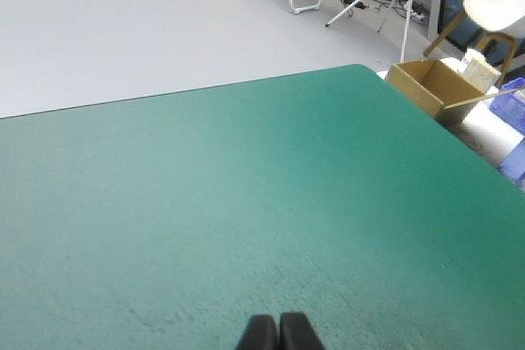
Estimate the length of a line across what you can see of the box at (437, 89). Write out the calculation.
True size: about 23.2 cm
Opposite edges: (402, 63), (468, 112)
Apparent size = sqrt((468 - 402)^2 + (112 - 63)^2) = 82 px
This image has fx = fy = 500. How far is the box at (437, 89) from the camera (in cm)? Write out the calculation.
Distance = focal length * true size / apparent size = 500 * 23.2 / 82 = 141.5 cm
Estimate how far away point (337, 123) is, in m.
0.777
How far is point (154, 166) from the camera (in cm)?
54.7
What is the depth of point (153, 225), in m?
0.484
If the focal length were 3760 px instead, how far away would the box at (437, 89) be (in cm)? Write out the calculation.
Distance = focal length * true size / apparent size = 3760 * 23.2 / 82 = 1063.8 cm
